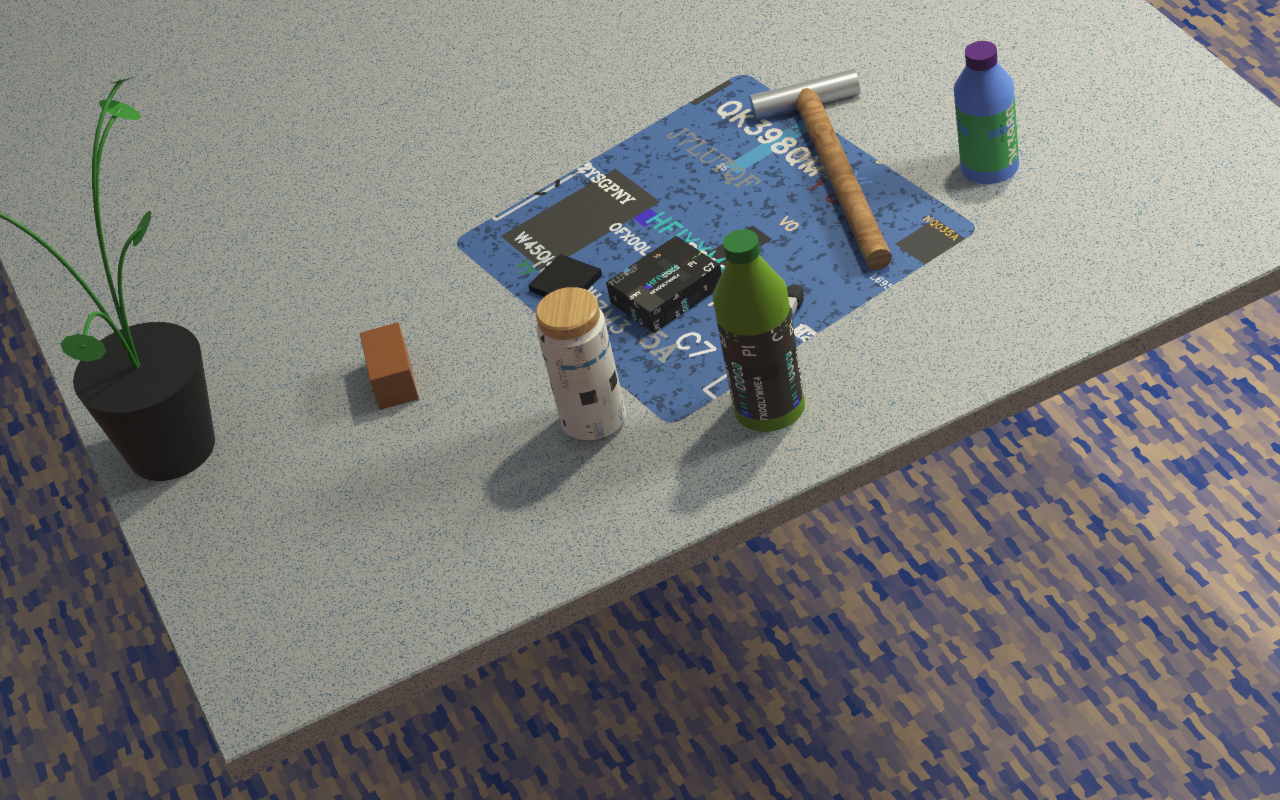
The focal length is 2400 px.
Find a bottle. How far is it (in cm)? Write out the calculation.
Location: (986, 117)
Opposite edges: (956, 114), (1015, 110)
Size in pixels = sqrt((1015 - 956)**2 + (114 - 110)**2) = 59 px
Physical size ~ 5.5 cm
Distance from the camera = focal length * physical size / size in pixels = 2400 * 5.5 / 59 = 223.7 cm
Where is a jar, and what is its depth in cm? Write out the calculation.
Location: (580, 363)
Opposite edges: (547, 372), (612, 355)
Size in pixels = sqrt((612 - 547)**2 + (372 - 355)**2) = 67 px
Physical size ~ 5.9 cm
Distance from the camera = focal length * physical size / size in pixels = 2400 * 5.9 / 67 = 211.3 cm
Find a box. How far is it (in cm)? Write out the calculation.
Location: (664, 284)
Opposite edges: (624, 311), (706, 255)
Size in pixels = sqrt((706 - 624)**2 + (311 - 255)**2) = 99 px
Physical size ~ 9.6 cm
Distance from the camera = focal length * physical size / size in pixels = 2400 * 9.6 / 99 = 232.7 cm
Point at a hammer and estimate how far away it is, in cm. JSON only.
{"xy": [830, 150], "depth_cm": 236.2}
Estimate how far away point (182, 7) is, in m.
2.788
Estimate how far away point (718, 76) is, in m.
2.523
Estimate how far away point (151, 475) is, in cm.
221.0
